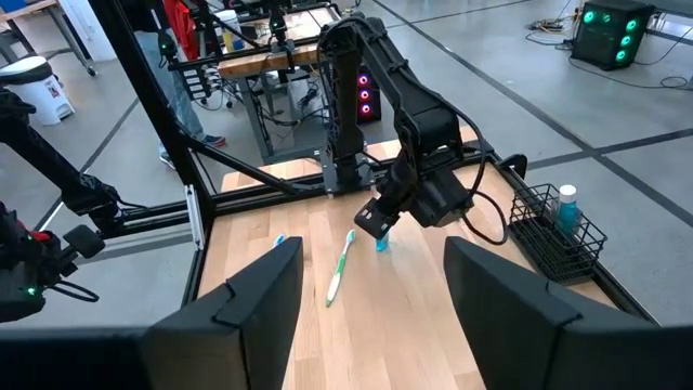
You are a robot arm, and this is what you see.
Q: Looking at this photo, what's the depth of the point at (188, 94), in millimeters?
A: I'd say 2030 mm.
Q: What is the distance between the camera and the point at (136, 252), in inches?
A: It's 81.9 in away.
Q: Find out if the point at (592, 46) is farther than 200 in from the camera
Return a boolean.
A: false
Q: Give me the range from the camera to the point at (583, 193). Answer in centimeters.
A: 196.6 cm from the camera.
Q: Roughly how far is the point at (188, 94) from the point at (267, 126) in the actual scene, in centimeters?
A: About 69.8 cm apart.
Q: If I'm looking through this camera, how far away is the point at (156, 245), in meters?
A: Depth: 2.108 m.
